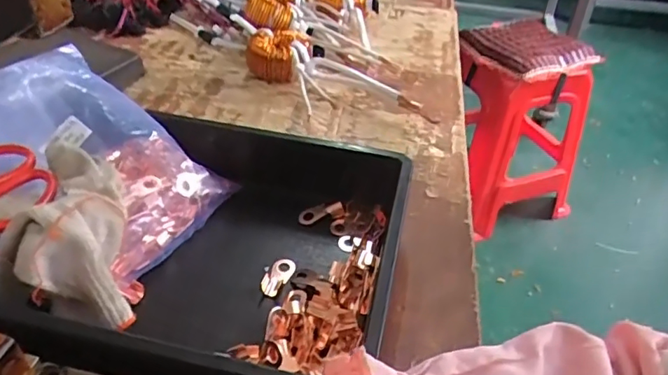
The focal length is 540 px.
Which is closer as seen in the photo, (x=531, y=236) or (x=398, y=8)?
(x=398, y=8)

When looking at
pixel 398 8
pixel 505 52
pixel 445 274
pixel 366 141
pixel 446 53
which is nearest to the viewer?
pixel 445 274

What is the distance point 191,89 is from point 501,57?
76.7cm

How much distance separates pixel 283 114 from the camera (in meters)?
0.643

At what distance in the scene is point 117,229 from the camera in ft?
1.310

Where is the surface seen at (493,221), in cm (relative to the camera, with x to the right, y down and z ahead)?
(40.3, 8.6, 136.5)

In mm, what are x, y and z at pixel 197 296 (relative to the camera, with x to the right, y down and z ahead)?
(-111, 90, 441)

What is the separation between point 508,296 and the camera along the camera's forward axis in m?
1.281

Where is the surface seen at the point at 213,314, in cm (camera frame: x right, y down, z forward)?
(-9.6, 10.1, 43.0)

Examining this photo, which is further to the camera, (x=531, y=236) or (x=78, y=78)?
(x=531, y=236)

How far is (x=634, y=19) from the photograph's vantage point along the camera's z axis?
5.684 ft

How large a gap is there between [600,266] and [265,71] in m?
1.045

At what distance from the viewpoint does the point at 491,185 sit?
1.294 m

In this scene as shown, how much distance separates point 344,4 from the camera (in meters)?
0.820

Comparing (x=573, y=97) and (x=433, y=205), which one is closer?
(x=433, y=205)

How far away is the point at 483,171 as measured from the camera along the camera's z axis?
1.255m

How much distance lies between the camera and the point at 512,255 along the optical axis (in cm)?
134.5

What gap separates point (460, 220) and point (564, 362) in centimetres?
23.0

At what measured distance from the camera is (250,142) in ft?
1.678

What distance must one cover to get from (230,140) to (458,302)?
25.5 centimetres

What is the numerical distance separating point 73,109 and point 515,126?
98.0 cm

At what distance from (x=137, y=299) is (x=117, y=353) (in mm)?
96

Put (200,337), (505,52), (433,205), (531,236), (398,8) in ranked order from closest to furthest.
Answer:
(200,337) → (433,205) → (398,8) → (505,52) → (531,236)
